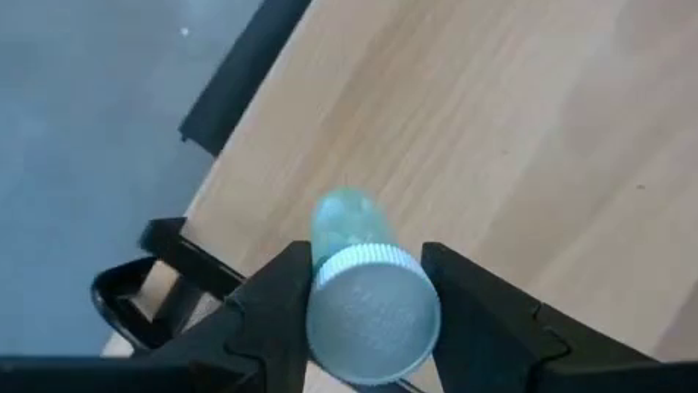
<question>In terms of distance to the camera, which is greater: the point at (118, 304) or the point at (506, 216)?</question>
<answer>point at (118, 304)</answer>
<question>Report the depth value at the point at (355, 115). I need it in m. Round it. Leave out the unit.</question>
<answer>0.20</answer>
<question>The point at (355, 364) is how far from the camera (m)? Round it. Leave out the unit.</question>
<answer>0.09</answer>
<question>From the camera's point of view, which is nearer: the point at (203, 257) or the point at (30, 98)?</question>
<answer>point at (203, 257)</answer>
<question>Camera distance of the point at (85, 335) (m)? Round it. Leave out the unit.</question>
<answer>1.30</answer>
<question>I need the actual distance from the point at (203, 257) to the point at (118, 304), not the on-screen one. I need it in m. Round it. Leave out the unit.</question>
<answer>0.20</answer>
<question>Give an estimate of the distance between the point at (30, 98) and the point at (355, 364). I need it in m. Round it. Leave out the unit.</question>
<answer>1.55</answer>
